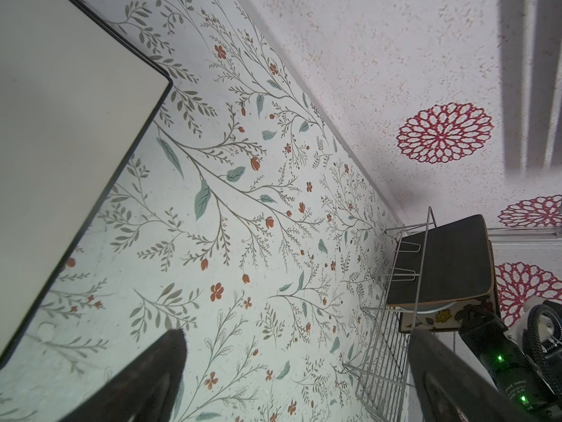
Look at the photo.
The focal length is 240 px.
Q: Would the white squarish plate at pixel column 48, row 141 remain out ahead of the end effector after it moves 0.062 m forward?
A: Yes.
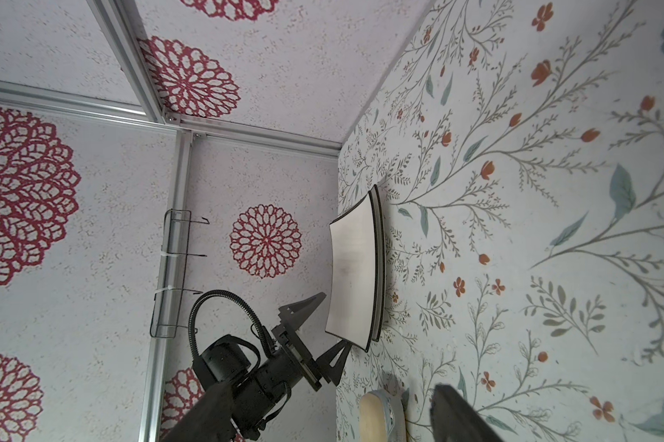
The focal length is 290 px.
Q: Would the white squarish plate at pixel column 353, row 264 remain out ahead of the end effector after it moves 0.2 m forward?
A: Yes.
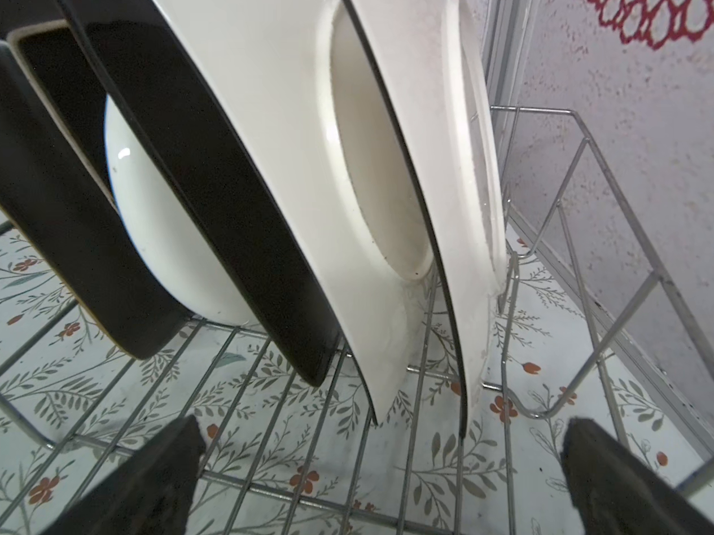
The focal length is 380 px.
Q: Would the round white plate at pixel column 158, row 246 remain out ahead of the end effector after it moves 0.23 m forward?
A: No.
